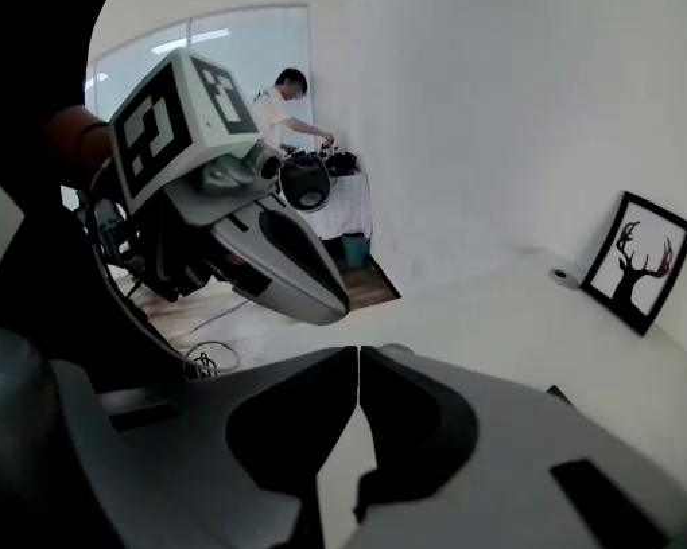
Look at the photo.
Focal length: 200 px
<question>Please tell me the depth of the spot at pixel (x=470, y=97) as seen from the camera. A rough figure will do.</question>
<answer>Maybe 40 cm.</answer>
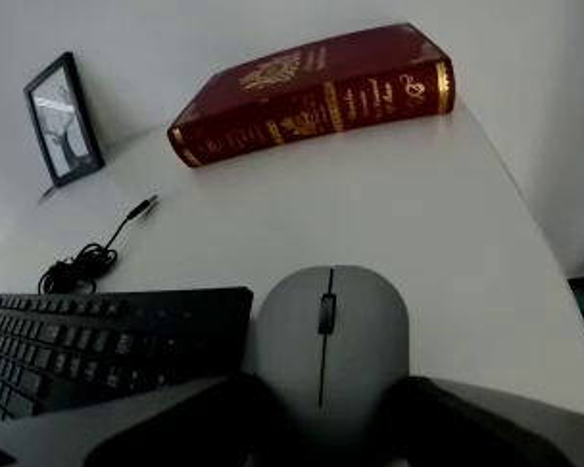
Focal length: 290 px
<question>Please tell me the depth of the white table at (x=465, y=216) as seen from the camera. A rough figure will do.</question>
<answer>Maybe 15 cm.</answer>
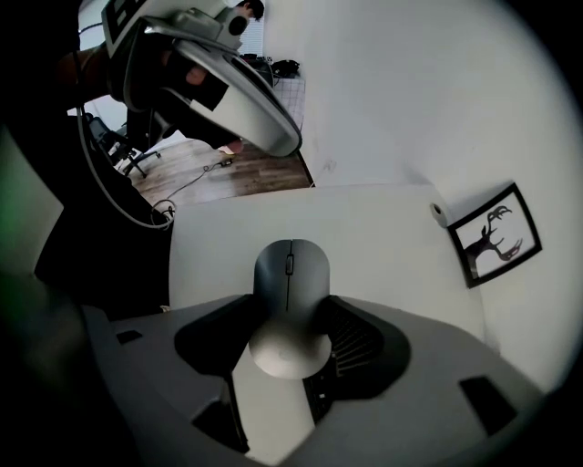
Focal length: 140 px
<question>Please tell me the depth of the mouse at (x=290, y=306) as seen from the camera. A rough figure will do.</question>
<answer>Maybe 9 cm.</answer>
